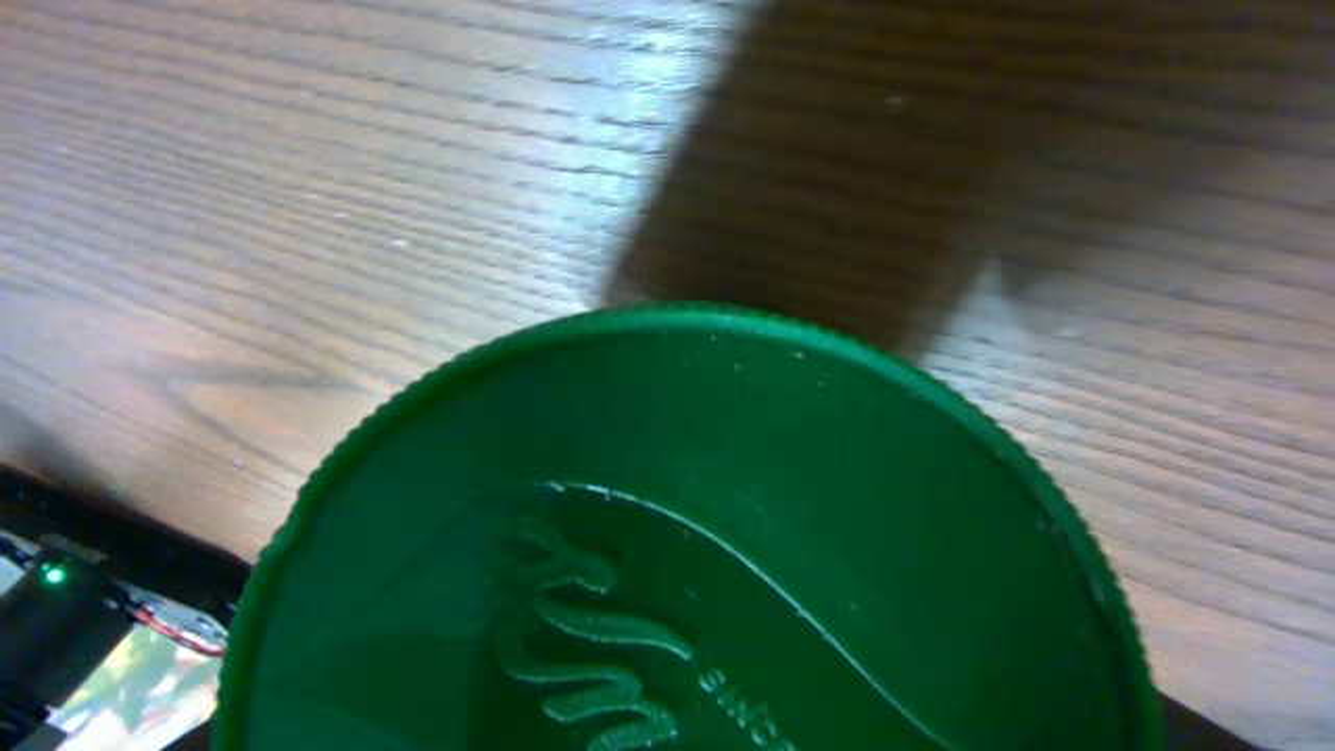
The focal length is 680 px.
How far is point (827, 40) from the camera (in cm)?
8.5
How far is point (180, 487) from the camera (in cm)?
30.6
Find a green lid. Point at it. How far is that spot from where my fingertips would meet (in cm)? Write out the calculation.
Where the fingertips would meet: at (659, 621), depth ≈ 9.5 cm
Green lid: at (678, 535), depth ≈ 8.5 cm
Forward = object depth − fingertip depth = 8.5 − 9.5 = -1.0 cm
Right of the fingertips ≈ 0.2 cm
Down from the fingertips ≈ -1.5 cm
Straight-line distance = √(forward² + right² + down²) = √((-1.0)² + 0.2² + (-1.5)²) = 1.8 cm
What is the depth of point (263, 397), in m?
0.212
